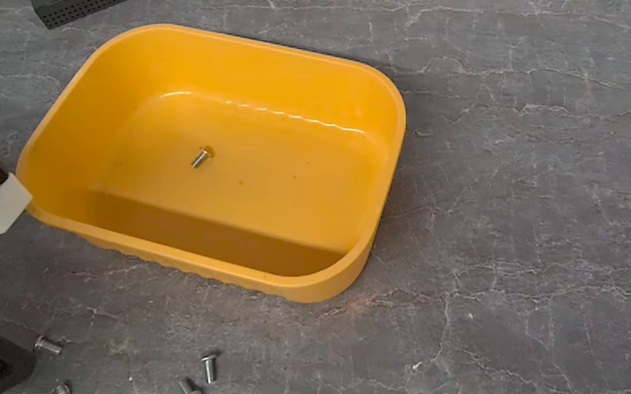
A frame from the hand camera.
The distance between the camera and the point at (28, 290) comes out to 0.426 m.
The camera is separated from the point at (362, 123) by 0.436 m.
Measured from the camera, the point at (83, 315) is 0.410 m away.
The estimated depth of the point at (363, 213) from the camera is 0.407 m.
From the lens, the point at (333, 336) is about 0.372 m away.
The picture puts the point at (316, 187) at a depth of 0.424 m.
